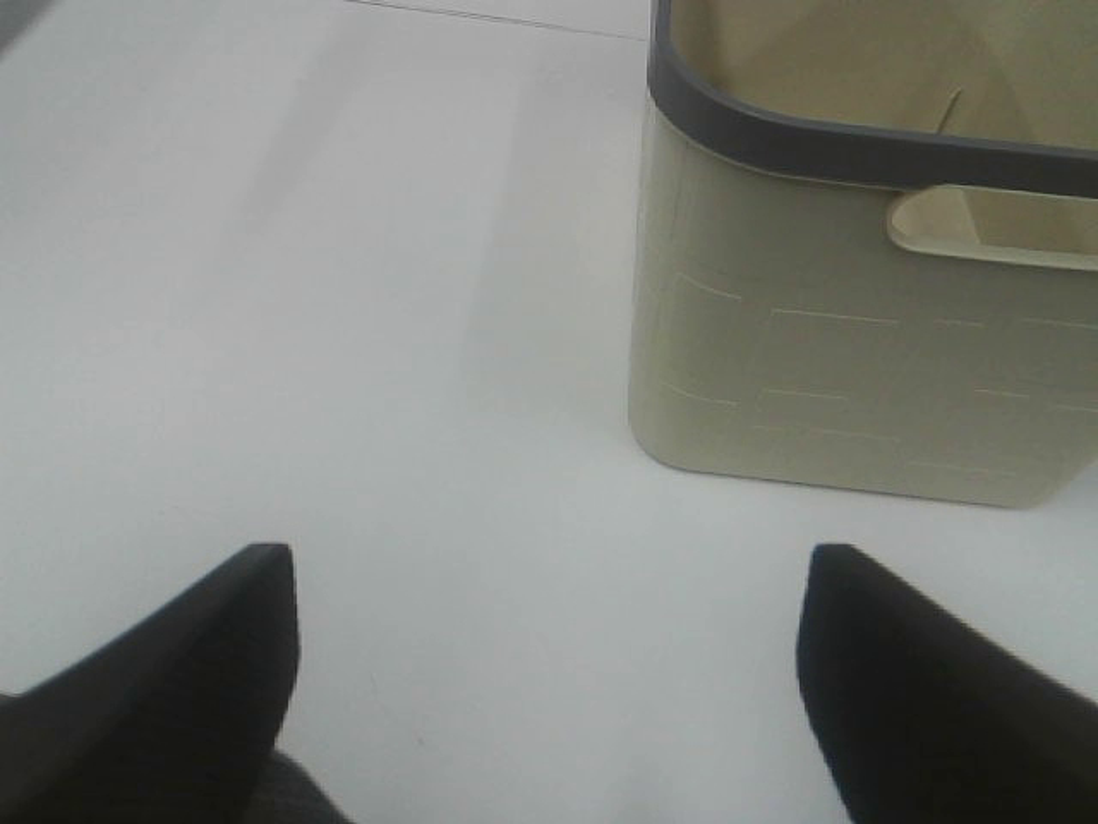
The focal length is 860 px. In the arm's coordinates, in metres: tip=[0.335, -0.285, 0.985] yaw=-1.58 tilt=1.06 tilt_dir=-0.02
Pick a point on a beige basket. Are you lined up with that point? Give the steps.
Beige basket: at (826, 342)
Going straight down, the gripper lands: below the picture
Offset right in the picture ≈ 0.113 m
Offset up in the picture ≈ 0.169 m
Picture right, in the arm's axes = (cos(yaw), sin(yaw)) = (cos(-1.58), sin(-1.58)) = (-0.009, -1.000)
Picture up, in the arm's axes = (-sin(yaw), cos(yaw)) = (1.000, -0.009)
Move = offset right × picture right + offset up × picture up = 0.113 × (-0.009, -1.000) + 0.169 × (1.000, -0.009) = (0.168, -0.115) m
New position = tip + move = (0.335, -0.285) + (0.168, -0.115) = (0.503, -0.400) m
Distance to move = √(0.168² + (-0.115)²) = 0.204 m
Lined up (within 0.02 m)? 0.204 ≥ 0.02, so no
